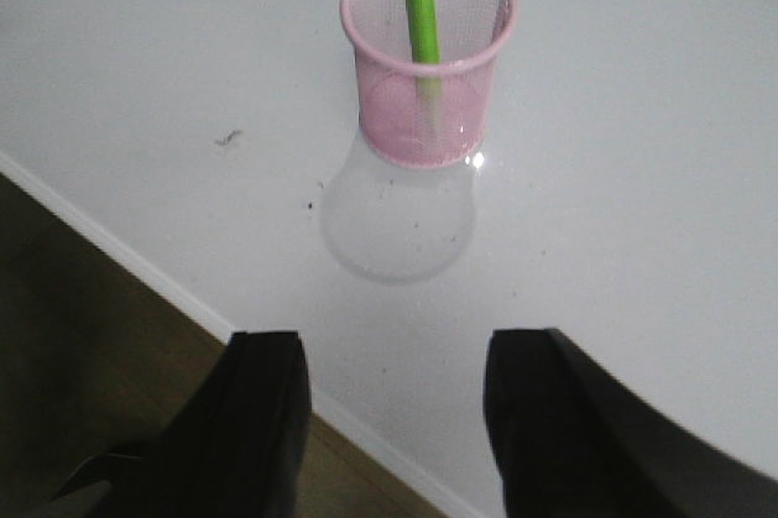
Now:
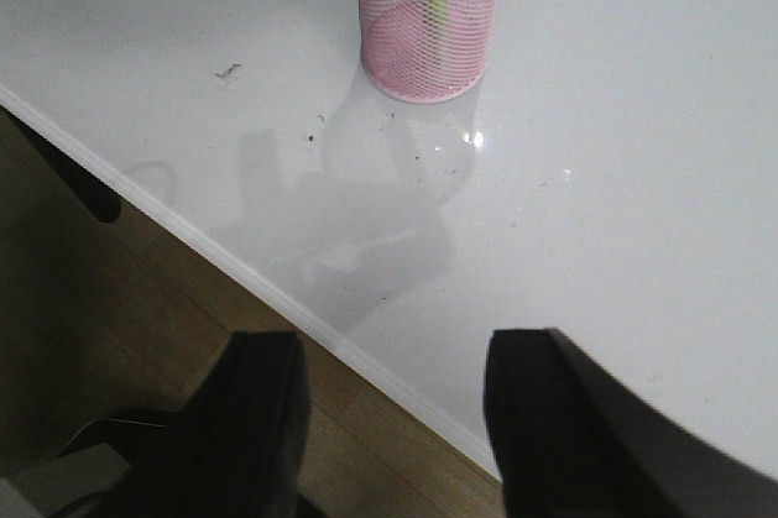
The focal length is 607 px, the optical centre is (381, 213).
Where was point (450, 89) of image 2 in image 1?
[449, 156]
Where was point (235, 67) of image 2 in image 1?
[235, 134]
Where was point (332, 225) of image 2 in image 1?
[331, 296]
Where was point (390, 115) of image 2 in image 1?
[388, 182]
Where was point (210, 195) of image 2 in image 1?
[211, 265]
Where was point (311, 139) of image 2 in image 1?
[310, 206]
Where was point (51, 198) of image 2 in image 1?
[52, 228]
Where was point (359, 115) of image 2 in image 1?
[358, 182]
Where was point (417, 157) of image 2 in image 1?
[415, 225]
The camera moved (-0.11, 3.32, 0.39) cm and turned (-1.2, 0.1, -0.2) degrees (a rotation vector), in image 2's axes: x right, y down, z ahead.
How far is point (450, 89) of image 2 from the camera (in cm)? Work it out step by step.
In image 1: (449, 156)
Lens distortion: small
Corrected for the turn = (449, 156) rotated by (1.2, -0.1, 0.2) degrees = (448, 143)
Shift in y = 143 - 89 = 54 px
Pixels from centre = 143 - 213 = -70 px
Depth = (focal length * move down - pixels from centre * move ahead) / shift = (607 * 3.32 - (-70) * 0.39) / 54 = (2015.24 - (-27.3)) / 54 = 2042.54 / 54 = 37.8 cm
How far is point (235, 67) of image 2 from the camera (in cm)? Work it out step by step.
In image 1: (235, 134)
Lens distortion: small
Corrected for the turn = (235, 134) rotated by (1.2, -0.1, 0.2) degrees = (234, 120)
Shift in y = 120 - 67 = 53 px
Pixels from centre = 120 - 213 = -93 px
Depth = (focal length * move down - pixels from centre * move ahead) / shift = (607 * 3.32 - (-93) * 0.39) / 53 = (2015.24 - (-36.27)) / 53 = 2051.51 / 53 = 38.7 cm
